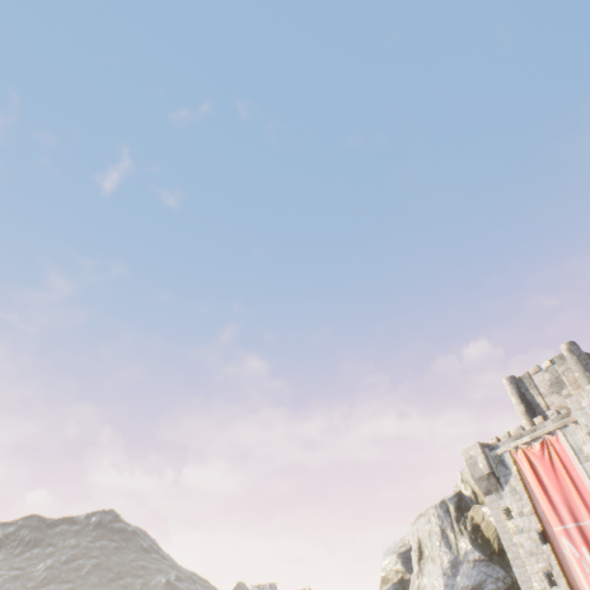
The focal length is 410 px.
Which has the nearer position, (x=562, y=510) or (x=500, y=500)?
(x=562, y=510)

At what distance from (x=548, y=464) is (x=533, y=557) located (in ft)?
16.8

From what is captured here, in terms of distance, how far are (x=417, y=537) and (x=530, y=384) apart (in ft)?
49.4

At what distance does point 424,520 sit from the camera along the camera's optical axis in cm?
3232

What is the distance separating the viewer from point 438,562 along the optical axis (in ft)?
91.9

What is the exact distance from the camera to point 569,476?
22.4 m

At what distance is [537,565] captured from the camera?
22576mm

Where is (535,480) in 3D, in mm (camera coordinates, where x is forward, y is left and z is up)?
(23478, -13230, -10455)

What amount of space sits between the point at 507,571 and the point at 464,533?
3206mm

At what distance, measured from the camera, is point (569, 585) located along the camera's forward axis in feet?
69.1

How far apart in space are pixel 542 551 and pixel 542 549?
62 mm

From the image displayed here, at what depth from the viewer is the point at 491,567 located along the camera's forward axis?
25.8m

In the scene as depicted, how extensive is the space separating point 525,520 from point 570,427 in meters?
5.91

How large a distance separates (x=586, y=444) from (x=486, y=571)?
10.7 meters

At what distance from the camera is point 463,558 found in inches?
1056

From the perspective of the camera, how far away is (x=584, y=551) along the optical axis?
20.9 m

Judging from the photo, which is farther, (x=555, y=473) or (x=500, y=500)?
(x=500, y=500)

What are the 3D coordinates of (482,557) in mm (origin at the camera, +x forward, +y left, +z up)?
(26291, -11721, -16856)

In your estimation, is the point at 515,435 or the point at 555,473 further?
the point at 515,435

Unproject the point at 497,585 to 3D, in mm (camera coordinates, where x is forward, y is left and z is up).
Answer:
(25124, -12125, -17804)

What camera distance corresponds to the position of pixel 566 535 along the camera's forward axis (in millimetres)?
21614
